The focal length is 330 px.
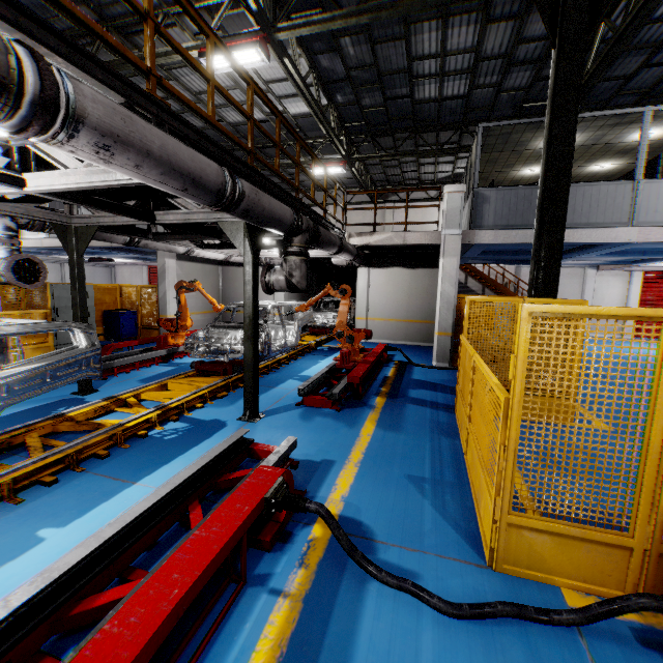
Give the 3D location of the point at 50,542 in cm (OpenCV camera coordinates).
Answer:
(-252, 189, 296)

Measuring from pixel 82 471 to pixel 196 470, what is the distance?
5.78 feet

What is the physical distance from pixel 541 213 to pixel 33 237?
19.9 meters

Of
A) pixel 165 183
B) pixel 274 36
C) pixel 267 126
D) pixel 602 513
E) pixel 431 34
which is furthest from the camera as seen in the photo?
pixel 267 126

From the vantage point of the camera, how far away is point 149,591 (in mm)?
1860

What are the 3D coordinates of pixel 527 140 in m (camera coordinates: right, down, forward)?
(6.17, -6.00, 10.41)

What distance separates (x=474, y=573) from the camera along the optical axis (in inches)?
109

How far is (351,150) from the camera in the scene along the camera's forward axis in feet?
50.3

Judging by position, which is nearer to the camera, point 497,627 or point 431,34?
point 497,627

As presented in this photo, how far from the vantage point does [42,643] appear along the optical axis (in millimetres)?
2066

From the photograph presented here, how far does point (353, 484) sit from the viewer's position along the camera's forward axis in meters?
3.98

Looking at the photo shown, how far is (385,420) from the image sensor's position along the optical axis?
5980 mm

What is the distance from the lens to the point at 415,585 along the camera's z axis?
2.54m

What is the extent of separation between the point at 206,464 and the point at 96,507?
1.11m

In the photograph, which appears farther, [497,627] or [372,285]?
[372,285]

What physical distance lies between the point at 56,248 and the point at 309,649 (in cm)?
1904

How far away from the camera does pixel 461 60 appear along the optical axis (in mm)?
9898

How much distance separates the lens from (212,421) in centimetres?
571

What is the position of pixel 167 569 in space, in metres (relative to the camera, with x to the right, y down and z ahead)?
(-0.99, 1.44, 2.00)

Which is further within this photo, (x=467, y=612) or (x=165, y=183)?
(x=165, y=183)

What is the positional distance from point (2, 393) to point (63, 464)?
52.8 inches

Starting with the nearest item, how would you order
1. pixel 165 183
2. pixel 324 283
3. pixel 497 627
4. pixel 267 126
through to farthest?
1. pixel 497 627
2. pixel 165 183
3. pixel 267 126
4. pixel 324 283

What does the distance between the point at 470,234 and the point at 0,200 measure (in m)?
10.7
